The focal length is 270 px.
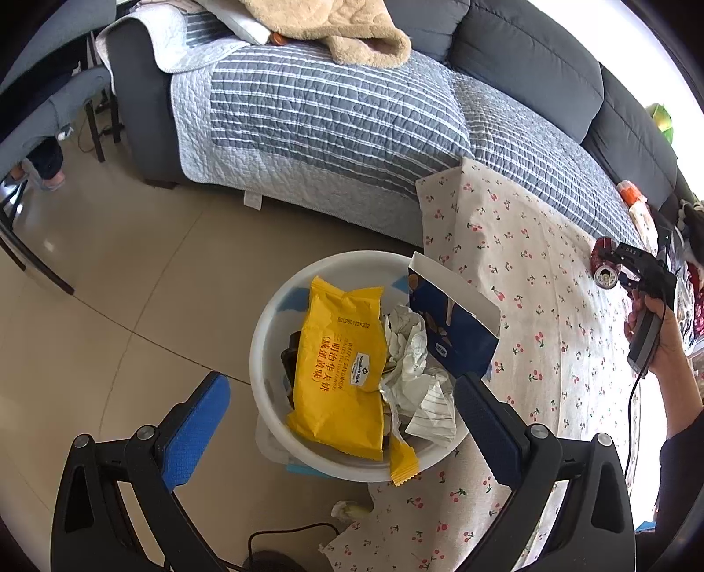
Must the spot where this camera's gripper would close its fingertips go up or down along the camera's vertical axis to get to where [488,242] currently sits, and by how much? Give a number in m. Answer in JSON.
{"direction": "up", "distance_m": 0.094}

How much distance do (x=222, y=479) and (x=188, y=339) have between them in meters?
0.266

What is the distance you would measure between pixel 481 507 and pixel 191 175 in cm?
69.8

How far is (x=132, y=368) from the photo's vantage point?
394 millimetres

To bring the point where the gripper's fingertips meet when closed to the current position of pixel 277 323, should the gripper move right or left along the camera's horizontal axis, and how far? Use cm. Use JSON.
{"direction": "left", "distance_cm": 5.3}

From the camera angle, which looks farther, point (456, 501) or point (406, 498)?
point (406, 498)

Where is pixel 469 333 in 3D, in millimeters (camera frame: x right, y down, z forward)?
(84, 24, 165)

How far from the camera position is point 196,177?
0.484 meters

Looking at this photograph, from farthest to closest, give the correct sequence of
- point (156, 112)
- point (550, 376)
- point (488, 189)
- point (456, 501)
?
point (156, 112)
point (488, 189)
point (550, 376)
point (456, 501)

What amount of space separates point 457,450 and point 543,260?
0.822ft

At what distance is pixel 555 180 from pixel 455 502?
50.0 centimetres

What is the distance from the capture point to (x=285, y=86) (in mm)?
313

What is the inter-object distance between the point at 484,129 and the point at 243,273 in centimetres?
53.4

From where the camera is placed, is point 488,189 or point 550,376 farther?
point 488,189

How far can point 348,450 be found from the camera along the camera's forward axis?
0.152 metres

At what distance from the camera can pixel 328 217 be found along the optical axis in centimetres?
62.6

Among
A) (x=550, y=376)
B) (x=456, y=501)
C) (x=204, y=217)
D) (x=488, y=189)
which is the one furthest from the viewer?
(x=204, y=217)

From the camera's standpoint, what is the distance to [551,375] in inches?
7.87

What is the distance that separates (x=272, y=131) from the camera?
380mm

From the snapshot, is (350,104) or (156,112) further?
(156,112)

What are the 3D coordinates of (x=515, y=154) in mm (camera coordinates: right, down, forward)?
(281, -234, 333)

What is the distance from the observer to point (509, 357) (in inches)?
8.14

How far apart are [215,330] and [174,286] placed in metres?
0.141

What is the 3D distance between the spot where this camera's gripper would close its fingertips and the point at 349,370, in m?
0.054

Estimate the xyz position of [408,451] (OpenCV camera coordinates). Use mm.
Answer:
(40, 96, 145)

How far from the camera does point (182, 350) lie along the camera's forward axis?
437 millimetres

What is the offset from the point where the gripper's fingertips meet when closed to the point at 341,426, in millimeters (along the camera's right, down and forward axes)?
(-2, 48, 28)
